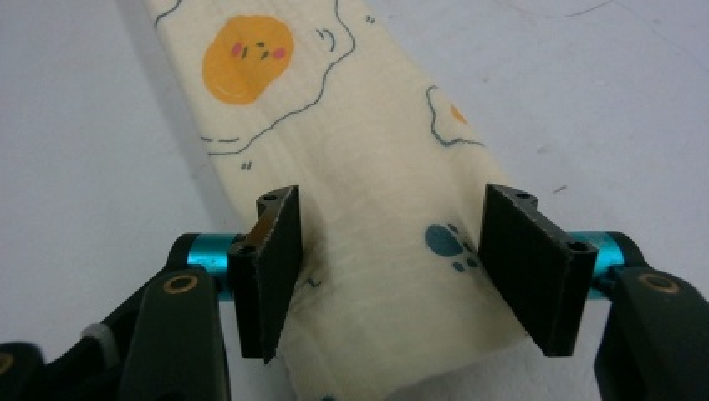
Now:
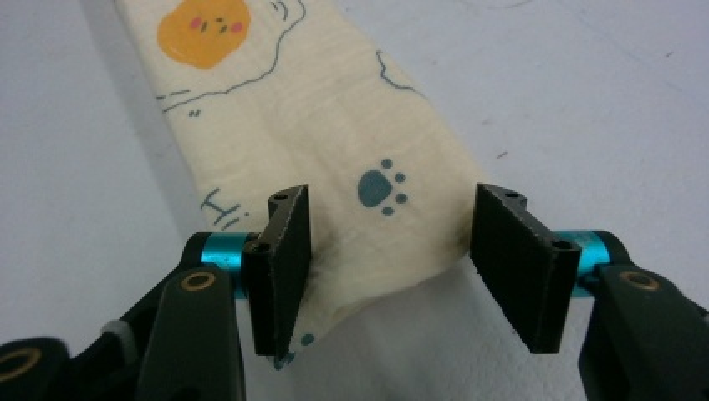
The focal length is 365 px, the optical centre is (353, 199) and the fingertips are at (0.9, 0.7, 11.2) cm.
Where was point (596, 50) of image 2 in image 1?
[671, 68]
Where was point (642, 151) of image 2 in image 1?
out of view
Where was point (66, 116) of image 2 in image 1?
[104, 130]
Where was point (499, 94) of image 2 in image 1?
[557, 118]
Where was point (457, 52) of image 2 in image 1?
[511, 68]
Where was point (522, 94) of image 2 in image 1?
[584, 118]
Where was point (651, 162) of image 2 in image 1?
out of view
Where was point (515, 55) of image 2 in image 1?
[577, 73]
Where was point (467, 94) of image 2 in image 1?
[521, 117]
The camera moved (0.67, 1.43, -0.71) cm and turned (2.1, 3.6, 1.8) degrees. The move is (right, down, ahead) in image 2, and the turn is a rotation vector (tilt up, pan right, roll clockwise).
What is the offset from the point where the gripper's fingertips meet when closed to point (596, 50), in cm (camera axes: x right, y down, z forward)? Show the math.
Match in image 1: (671, 68)
Lens distortion: small
Corrected for the turn = (671, 68) rotated by (-2.1, -3.6, -1.8) degrees = (625, 80)
Parallax in y = 80 - 50 = 30 px
Pixels from centre = 80 - 199 = -119 px
Depth = (focal length · move down - pixels from centre · move ahead) / parallax = (365 · 1.43 - (-119) · (-0.71)) / 30 = (521.95 - 84.49) / 30 = 437.46 / 30 = 14.6 cm
Right of the camera = (x - centre x) · depth / focal length = (596 - 353) · 14.6 / 365 = 9.7 cm
Down from the camera = (y - centre y) · depth / focal length = (50 - 199) · 14.6 / 365 = -6.0 cm
From the fingertips = (right, down, depth) - fingertips = (9.7, -6.0, 14.6) - (0.9, 0.7, 11.2) = (8.8, -6.7, 3.4) cm
Between the fingers? no
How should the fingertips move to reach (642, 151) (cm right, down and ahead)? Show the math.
Match in image 1: out of view, so can't triangulate
Depth by eye ≈ 12.5 cm
Right of the camera = (x - centre x) · depth / focal length = (642 - 353) · 12.5 / 365 = 9.9 cm
Down from the camera = (y - centre y) · depth / focal length = (151 - 199) · 12.5 / 365 = -1.6 cm
From the fingertips = (right, down, depth) - fingertips = (9.9, -1.6, 12.5) - (0.9, 0.7, 11.2) = (9.0, -2.3, 1.3) cm
Between the fingers? no
